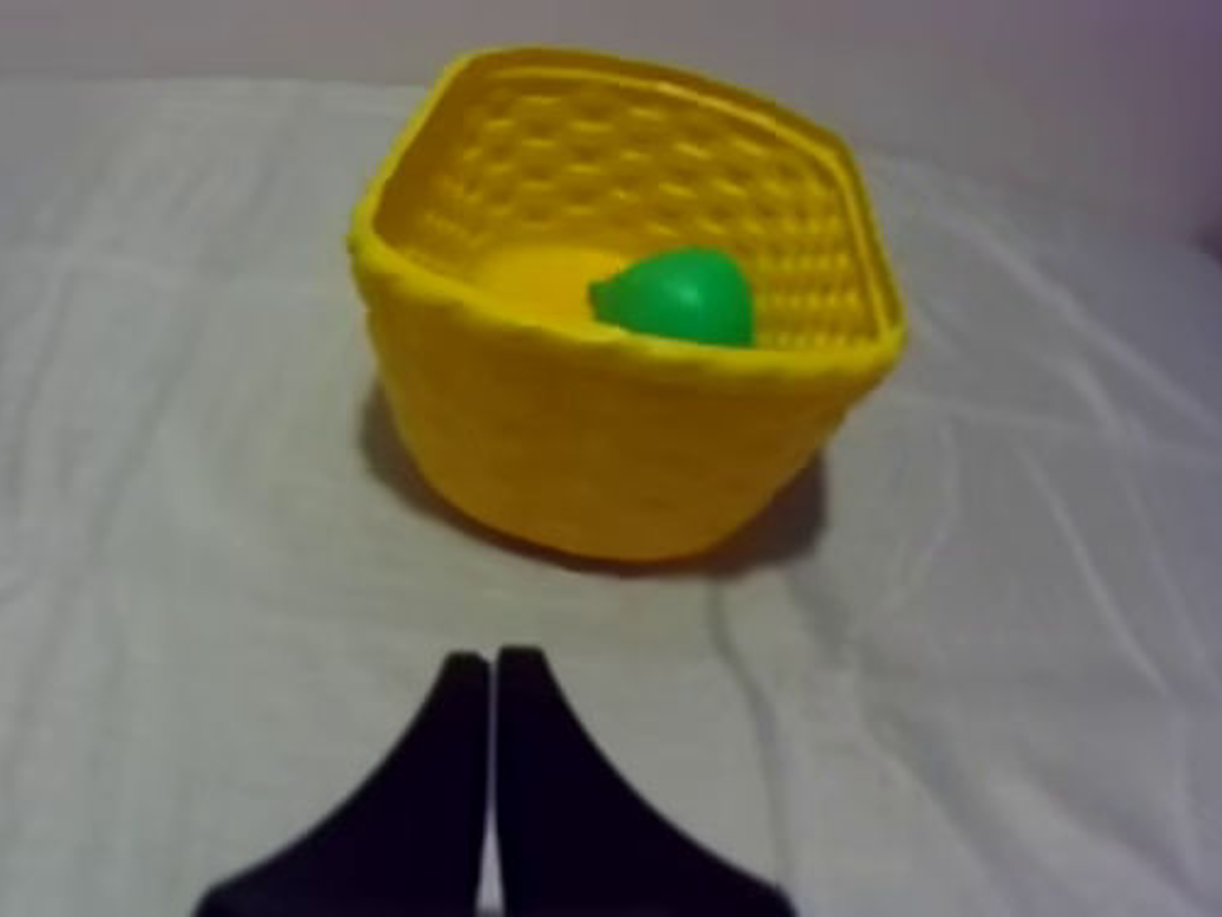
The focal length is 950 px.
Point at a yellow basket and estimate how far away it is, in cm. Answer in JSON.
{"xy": [613, 440], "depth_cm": 27.8}
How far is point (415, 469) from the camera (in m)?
0.354
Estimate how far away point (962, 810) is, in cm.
27.6
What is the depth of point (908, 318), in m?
0.476
